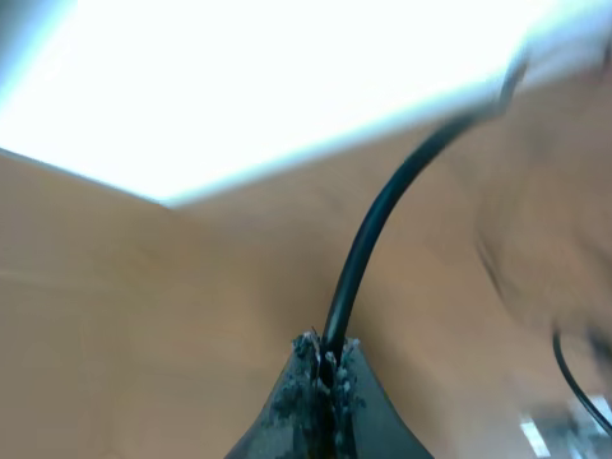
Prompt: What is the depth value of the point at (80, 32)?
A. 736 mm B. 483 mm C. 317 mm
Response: B

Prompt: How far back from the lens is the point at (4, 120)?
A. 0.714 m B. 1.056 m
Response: A

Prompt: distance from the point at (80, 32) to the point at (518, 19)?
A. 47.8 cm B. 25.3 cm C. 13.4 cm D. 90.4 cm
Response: A

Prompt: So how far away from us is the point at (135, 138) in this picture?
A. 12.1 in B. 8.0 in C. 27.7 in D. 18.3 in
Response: C

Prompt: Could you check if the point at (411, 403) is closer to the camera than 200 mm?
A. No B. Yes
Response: A

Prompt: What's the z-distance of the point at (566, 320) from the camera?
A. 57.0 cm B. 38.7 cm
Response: B

